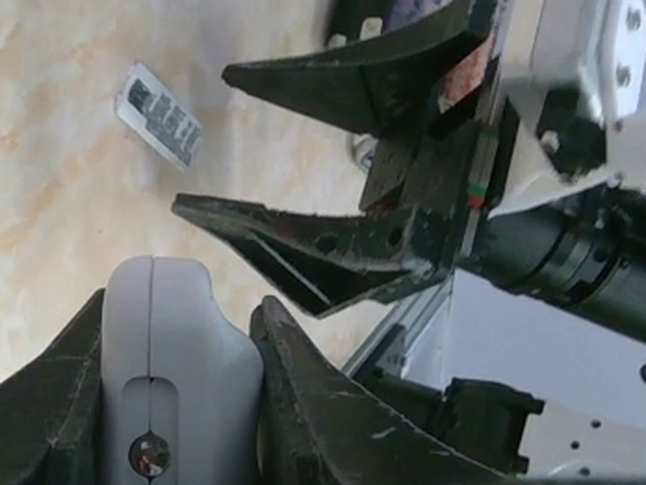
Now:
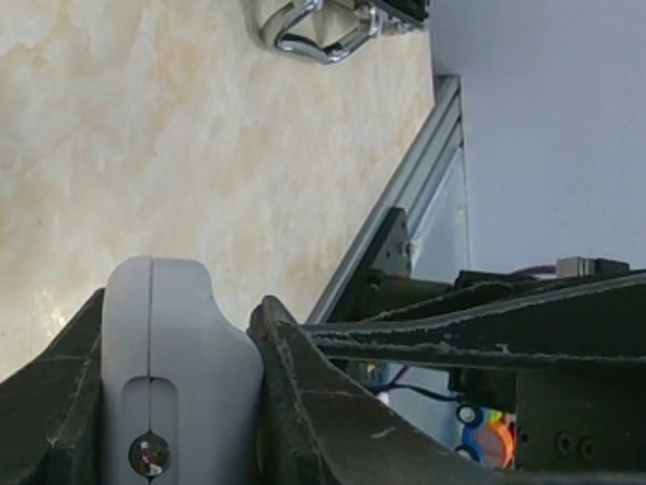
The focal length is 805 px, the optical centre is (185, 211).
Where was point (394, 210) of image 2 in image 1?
[397, 326]
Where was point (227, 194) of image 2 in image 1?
hidden
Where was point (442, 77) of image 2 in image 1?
hidden
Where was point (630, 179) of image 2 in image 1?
[587, 353]
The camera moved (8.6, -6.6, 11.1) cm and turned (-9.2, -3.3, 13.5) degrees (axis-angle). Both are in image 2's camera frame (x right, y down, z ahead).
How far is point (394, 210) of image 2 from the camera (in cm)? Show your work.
Match in image 1: (397, 326)
Lens distortion: small
With the camera's turn undone = (397, 326) rotated by (9.2, 3.3, -13.5) degrees = (452, 139)
Parallax in y = 139 - 210 = -71 px
Pixels from centre = 139 - 211 = -72 px
Depth = (focal length * move down - pixels from centre * move ahead) / parallax = (805 * (-6.6) - (-72) * 11.1) / (-71) = (-5313 - (-799.2)) / (-71) = -4513.8 / (-71) = 63.6 cm
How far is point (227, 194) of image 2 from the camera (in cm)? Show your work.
Match in image 1: hidden, so can't triangulate
Estimated depth ~ 41.2 cm
